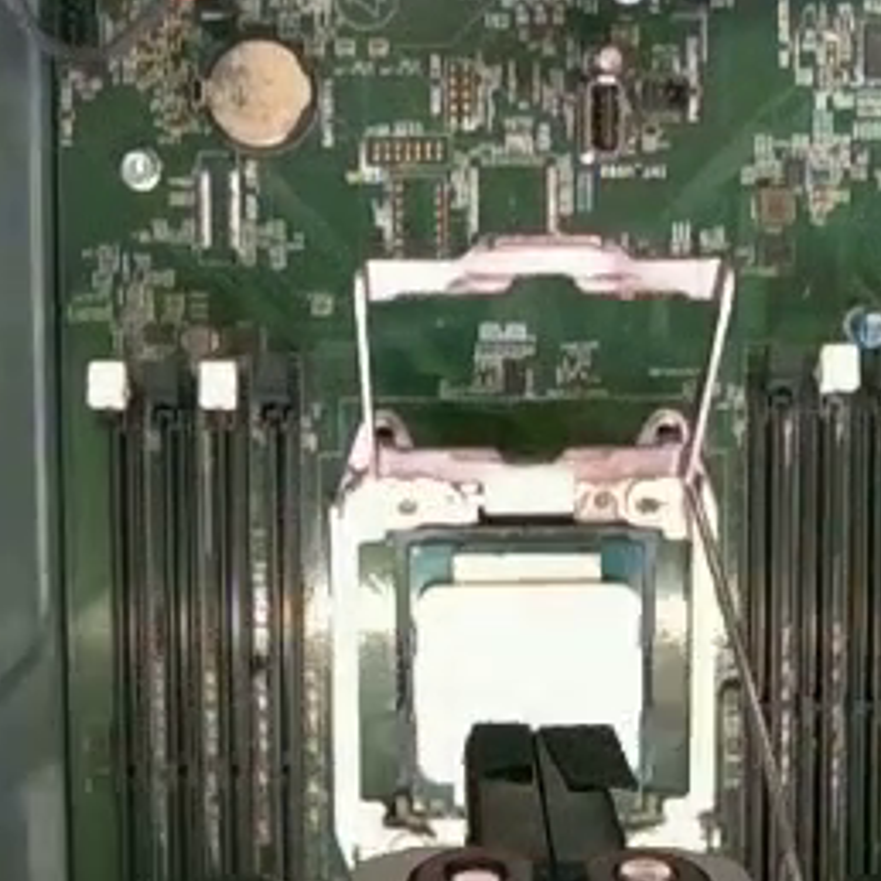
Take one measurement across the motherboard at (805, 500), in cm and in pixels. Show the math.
True span ≈ 17.4 cm
Endpoints: (793, 871), (823, 1)
Apparent span = √((823 − 793)² + (871 − 1)²) = 871 px
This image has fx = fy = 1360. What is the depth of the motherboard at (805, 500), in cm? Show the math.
Depth = focal length × true span / apparent span = 1360 × 17.4 / 871 = 27.2 cm
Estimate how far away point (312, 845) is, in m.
0.271
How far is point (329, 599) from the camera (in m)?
0.268
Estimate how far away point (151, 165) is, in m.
0.264
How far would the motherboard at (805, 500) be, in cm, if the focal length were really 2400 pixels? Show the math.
Depth = focal length × true span / apparent span = 2400 × 17.4 / 871 = 47.9 cm
